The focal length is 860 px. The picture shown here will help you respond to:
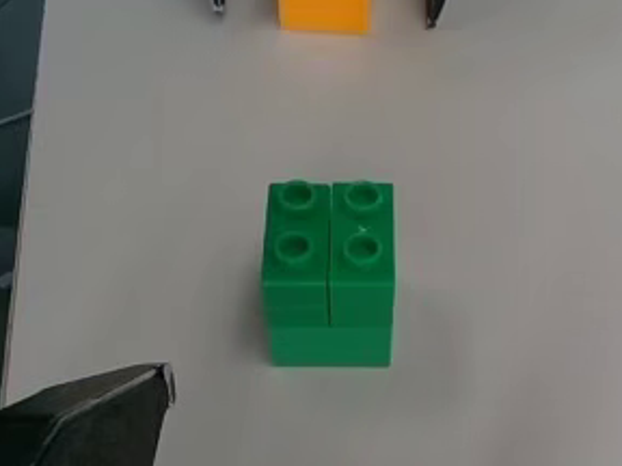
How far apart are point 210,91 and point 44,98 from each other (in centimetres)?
5.2

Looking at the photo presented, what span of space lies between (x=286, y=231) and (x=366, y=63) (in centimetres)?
11.3

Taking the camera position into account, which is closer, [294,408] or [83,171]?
[294,408]

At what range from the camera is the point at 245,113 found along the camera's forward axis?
0.282 meters

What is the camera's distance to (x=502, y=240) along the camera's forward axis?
241 mm

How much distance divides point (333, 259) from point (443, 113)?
0.329 ft

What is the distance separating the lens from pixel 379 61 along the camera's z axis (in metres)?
0.293

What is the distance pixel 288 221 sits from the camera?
0.202 meters

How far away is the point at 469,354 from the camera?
219 millimetres

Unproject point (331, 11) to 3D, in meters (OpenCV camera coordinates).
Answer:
(0.008, -0.073, 0.295)

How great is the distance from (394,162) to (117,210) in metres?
0.083

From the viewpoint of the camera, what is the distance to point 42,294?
0.238m

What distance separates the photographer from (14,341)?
0.228 m

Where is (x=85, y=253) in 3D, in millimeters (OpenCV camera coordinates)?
(-62, 6, 247)

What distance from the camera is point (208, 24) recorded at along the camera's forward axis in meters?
0.312

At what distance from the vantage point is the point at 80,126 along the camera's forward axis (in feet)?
0.923

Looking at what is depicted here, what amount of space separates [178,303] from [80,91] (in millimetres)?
94

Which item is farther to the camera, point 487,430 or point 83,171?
point 83,171

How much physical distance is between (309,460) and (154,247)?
0.263 ft

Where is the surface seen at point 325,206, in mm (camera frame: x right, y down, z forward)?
(4, -6, 203)
